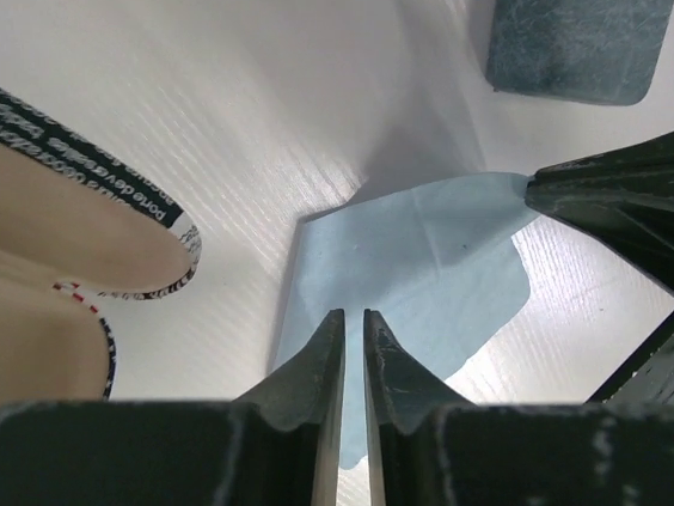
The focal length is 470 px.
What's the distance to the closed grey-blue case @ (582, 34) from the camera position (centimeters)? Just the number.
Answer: 16.5
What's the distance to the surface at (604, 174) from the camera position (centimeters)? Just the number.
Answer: 14.2
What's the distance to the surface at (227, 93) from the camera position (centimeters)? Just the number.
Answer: 15.4
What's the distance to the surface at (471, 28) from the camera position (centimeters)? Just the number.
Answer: 18.4
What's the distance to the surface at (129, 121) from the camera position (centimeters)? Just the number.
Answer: 14.5
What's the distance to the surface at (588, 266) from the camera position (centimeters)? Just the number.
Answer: 26.7
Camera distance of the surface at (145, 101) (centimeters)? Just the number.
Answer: 14.5
